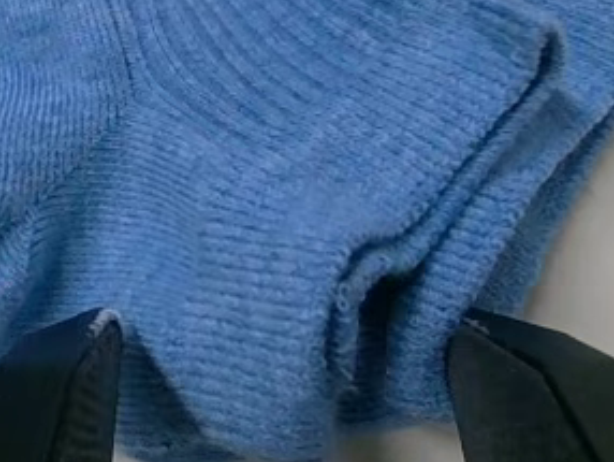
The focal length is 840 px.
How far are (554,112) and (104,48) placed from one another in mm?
64

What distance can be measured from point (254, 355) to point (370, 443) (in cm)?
3.1

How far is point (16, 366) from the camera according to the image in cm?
7.5

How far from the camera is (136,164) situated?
0.114 meters

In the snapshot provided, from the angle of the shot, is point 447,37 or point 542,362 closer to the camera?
point 542,362

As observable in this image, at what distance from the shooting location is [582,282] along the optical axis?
113 millimetres

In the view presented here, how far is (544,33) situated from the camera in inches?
3.84

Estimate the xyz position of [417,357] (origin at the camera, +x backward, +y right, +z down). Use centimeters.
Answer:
(-9.4, 1.2, 1.4)

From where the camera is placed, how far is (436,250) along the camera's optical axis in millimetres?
92

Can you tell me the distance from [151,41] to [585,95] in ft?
0.197

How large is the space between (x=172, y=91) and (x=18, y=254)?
0.031 metres

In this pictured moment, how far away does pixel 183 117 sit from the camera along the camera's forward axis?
115 mm

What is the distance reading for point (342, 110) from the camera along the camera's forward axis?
4.15 inches

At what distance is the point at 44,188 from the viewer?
11.1 cm

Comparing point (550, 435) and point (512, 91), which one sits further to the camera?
point (512, 91)

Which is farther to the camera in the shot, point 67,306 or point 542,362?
point 67,306

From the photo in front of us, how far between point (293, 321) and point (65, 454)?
2.9 cm

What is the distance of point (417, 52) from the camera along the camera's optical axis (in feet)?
0.346

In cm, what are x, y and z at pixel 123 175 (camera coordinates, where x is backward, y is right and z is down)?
(-11.4, -2.5, -0.8)

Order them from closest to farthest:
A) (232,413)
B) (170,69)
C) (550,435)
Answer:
1. (550,435)
2. (232,413)
3. (170,69)

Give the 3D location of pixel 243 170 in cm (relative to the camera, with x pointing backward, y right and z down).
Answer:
(-10.5, -0.8, -0.7)

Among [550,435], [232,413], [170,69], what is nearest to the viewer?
[550,435]

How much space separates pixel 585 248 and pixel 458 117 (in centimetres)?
3.1
